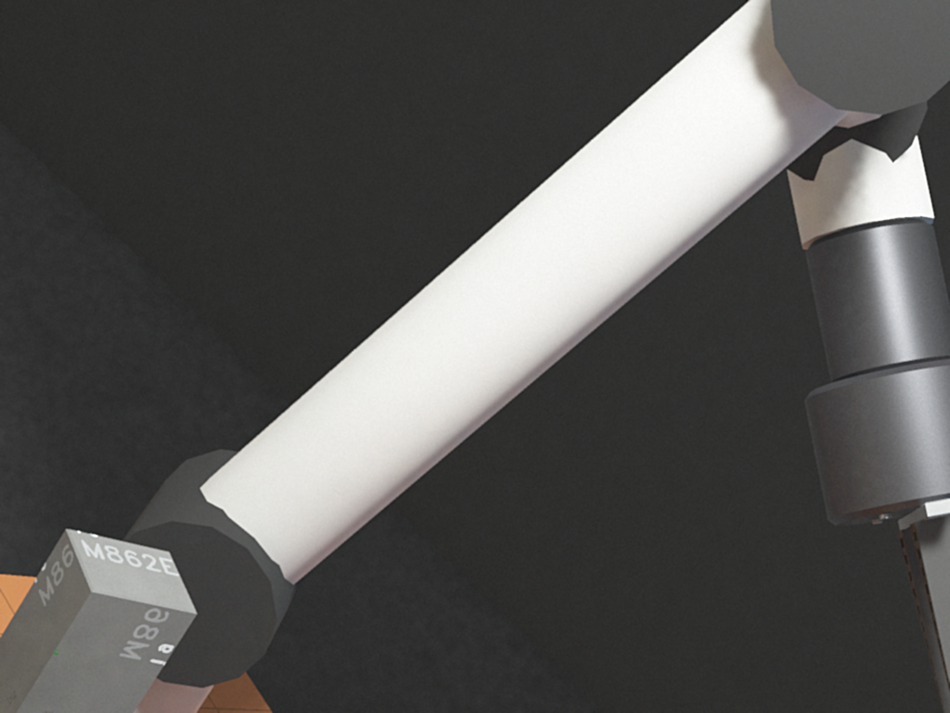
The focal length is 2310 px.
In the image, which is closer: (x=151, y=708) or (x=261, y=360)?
(x=151, y=708)

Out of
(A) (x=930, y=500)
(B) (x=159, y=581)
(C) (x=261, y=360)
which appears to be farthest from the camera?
(C) (x=261, y=360)

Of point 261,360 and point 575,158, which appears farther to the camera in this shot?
point 261,360

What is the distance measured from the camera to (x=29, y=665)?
2.834ft

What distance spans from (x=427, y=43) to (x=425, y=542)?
77.8 centimetres

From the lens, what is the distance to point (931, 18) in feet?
2.723

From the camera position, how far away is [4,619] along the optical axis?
1.113 m

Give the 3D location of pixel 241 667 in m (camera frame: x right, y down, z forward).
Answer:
(-0.097, 0.129, 0.955)

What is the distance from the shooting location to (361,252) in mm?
3664

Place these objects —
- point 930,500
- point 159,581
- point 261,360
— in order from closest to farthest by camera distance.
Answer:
1. point 159,581
2. point 930,500
3. point 261,360

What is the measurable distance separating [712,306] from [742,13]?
2.486 m

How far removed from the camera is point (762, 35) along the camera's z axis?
86.0 centimetres

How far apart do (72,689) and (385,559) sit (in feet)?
8.595

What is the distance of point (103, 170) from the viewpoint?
12.913 feet

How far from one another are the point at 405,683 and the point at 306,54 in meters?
1.081

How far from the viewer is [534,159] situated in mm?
3494

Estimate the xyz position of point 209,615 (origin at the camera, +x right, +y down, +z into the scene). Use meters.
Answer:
(-0.109, 0.107, 0.949)

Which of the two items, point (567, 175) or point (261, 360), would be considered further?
point (261, 360)

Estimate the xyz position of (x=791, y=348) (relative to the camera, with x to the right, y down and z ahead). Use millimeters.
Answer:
(451, -11, 3284)

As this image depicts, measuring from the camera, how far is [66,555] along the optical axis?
862mm

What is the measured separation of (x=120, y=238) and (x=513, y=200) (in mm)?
777

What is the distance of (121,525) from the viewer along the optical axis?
313.5 centimetres

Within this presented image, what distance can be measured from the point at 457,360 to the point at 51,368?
8.407ft
